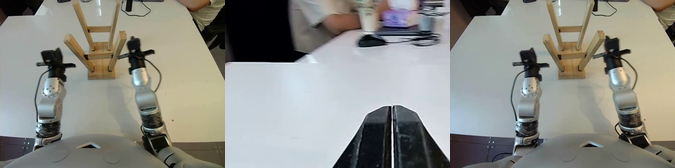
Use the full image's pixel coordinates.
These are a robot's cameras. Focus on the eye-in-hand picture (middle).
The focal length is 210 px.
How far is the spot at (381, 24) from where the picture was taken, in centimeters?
The spot at (381, 24) sits about 93.5 cm away.
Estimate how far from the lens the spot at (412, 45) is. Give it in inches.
Looks like 27.2 in.
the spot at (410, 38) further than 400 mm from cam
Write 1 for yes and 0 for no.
1
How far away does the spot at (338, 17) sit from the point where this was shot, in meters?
It's 0.997 m away.
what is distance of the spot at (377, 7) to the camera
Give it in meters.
About 0.917 m.
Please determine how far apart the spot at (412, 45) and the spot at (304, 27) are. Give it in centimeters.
It comes to 59.8 cm.
